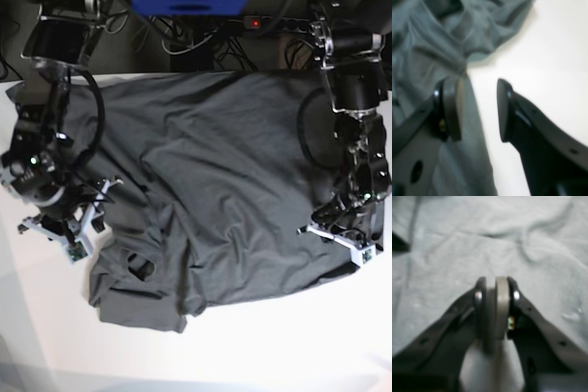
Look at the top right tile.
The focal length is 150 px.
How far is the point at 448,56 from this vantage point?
196 millimetres

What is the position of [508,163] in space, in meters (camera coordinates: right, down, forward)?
(0.025, 0.093, 0.217)

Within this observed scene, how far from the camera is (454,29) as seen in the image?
0.706 ft

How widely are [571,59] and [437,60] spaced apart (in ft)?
0.713

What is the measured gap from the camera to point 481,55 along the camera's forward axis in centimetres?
22.5

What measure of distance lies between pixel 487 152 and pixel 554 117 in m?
0.116

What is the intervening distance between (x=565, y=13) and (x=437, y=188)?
1.124ft

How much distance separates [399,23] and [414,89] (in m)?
0.103

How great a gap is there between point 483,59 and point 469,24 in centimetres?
5.5

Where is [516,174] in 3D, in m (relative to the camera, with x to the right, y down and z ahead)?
(0.037, 0.107, 0.219)

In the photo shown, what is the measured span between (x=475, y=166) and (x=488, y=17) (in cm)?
21.9

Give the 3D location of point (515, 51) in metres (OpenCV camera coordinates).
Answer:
(0.038, -0.071, 0.240)

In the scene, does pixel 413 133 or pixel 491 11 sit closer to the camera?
pixel 413 133

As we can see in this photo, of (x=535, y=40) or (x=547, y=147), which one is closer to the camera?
(x=547, y=147)

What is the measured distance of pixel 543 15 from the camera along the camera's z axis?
265 millimetres

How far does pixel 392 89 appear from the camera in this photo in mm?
194

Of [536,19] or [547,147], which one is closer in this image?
[547,147]

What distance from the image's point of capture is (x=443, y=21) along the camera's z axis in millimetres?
218

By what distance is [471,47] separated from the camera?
8.65 inches

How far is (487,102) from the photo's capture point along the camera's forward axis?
21.8cm

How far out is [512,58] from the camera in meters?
0.237
